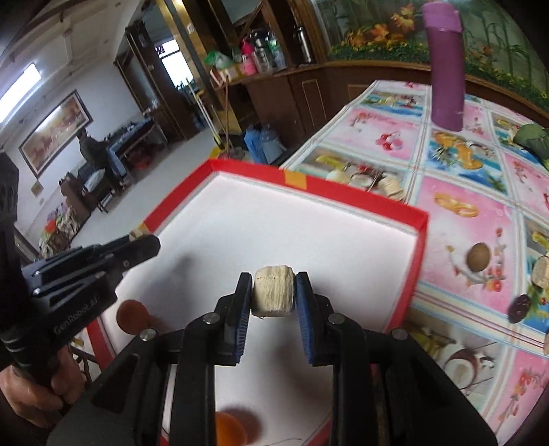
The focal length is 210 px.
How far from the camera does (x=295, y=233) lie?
0.182 metres

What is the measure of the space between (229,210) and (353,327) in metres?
0.182

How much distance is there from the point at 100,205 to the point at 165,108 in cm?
192.2

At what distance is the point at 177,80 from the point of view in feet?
9.833

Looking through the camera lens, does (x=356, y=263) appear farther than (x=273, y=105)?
No

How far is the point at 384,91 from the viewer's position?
361mm

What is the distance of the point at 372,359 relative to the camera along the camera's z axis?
0.205 feet

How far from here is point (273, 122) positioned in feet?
4.898

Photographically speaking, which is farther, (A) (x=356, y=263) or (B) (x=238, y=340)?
(A) (x=356, y=263)

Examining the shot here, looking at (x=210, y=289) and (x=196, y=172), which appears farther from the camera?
(x=196, y=172)

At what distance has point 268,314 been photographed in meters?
0.108

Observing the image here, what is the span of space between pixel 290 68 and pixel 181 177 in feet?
5.557

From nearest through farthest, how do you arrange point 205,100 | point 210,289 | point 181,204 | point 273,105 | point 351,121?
point 210,289 < point 181,204 < point 351,121 < point 273,105 < point 205,100

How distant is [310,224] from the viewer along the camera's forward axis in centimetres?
18.3

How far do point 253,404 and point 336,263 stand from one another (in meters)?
0.119

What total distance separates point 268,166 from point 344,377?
0.637ft

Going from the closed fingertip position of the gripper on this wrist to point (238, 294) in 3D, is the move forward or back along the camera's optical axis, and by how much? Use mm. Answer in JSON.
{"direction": "back", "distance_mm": 33}

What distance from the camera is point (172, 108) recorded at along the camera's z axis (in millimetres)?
2814

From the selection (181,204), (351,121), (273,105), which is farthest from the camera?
(273,105)

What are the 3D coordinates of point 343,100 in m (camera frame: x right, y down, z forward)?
(0.463, -0.813, 1.129)

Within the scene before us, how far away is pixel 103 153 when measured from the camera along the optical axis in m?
2.267

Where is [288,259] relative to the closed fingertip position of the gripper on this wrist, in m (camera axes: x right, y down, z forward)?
(0.012, -0.010, 0.038)

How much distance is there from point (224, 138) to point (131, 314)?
224.9 cm

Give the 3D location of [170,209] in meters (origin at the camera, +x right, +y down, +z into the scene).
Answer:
(-0.127, -0.021, 0.244)

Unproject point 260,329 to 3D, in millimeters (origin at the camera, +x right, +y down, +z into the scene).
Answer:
(-8, 72, 136)

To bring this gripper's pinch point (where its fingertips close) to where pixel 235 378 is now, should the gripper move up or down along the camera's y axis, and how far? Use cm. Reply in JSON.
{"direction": "down", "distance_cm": 6.8}

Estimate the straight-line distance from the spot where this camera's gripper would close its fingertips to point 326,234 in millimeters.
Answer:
69
